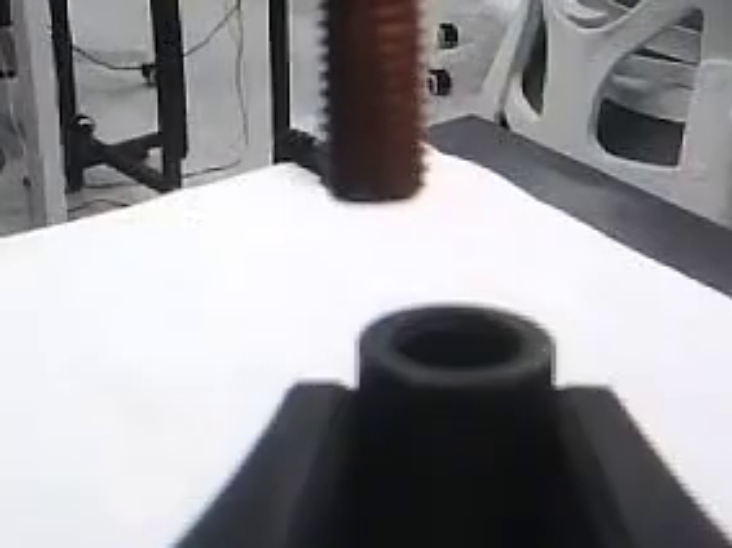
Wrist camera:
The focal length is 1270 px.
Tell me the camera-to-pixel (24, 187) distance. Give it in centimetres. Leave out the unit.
233.2
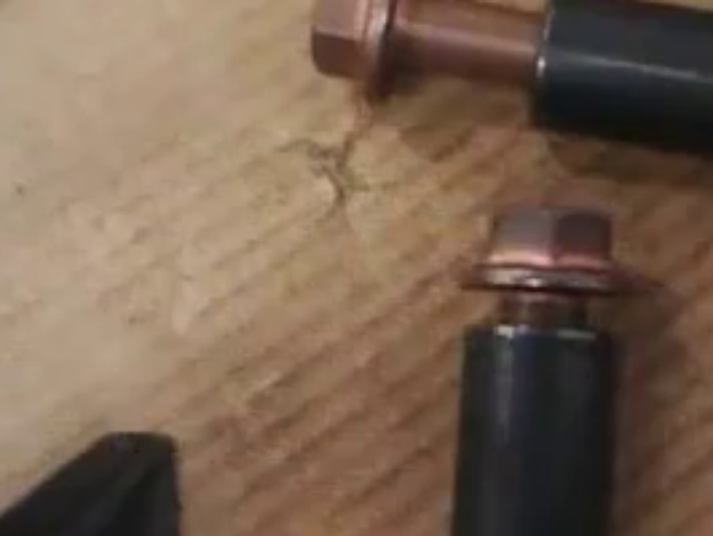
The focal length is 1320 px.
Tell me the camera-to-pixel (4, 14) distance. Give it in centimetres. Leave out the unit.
17.3
